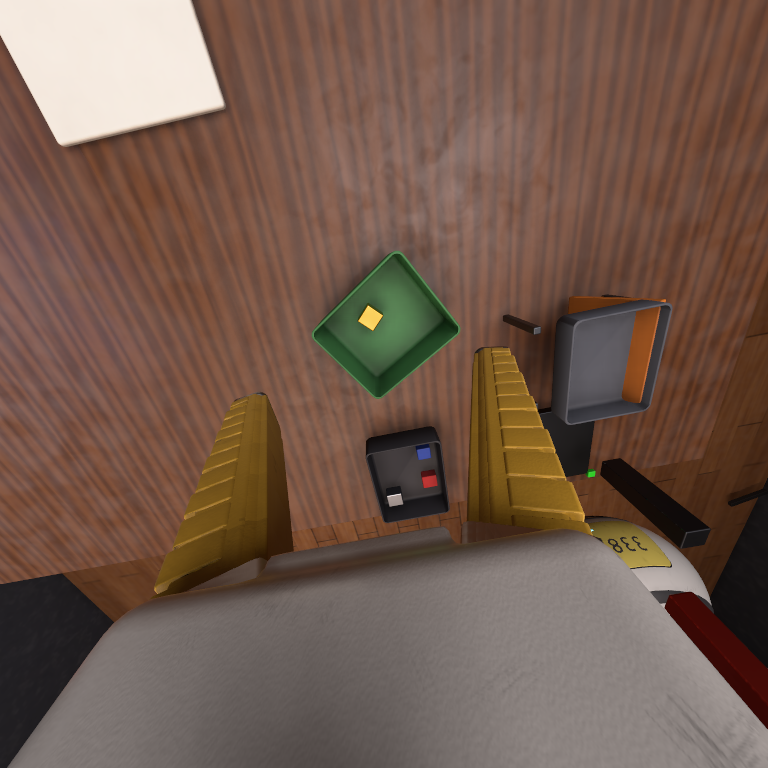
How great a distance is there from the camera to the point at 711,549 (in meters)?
1.941

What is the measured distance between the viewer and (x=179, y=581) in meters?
0.061

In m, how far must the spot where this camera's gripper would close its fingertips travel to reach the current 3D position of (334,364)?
0.293

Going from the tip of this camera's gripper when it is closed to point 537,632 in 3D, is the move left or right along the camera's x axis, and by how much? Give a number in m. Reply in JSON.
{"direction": "right", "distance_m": 0.025}

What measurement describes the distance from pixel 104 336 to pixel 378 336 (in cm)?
41.2

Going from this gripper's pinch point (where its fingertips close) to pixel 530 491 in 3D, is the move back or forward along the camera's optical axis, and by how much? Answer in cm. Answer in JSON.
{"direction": "back", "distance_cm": 10.5}

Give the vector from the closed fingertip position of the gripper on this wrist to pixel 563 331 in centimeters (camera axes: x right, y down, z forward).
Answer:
(21.9, -6.6, 15.8)

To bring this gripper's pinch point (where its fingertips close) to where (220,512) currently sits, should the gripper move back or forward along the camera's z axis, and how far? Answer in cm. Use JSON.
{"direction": "back", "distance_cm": 9.1}

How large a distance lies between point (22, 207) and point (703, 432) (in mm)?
1142

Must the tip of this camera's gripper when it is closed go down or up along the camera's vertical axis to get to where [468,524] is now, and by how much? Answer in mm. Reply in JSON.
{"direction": "down", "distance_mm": 25}

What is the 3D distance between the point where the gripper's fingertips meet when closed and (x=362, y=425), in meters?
0.339

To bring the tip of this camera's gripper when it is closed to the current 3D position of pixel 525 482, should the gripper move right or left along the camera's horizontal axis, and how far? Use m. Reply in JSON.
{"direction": "right", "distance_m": 0.041}

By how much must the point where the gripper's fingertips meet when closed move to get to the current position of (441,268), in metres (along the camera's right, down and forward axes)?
(0.090, -0.171, 0.230)

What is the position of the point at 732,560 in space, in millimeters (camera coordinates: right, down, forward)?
(2485, 1259, 1969)

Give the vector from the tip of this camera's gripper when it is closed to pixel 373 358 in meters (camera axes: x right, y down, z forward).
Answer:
(-0.010, -0.045, 0.277)

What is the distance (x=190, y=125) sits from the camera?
12.72 inches

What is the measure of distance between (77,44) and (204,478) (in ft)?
1.642

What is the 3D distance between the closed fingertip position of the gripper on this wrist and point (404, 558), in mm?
125

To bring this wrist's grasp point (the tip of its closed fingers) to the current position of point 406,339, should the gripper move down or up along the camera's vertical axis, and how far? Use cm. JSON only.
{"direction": "up", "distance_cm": 7.4}

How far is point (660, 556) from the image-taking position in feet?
1.523
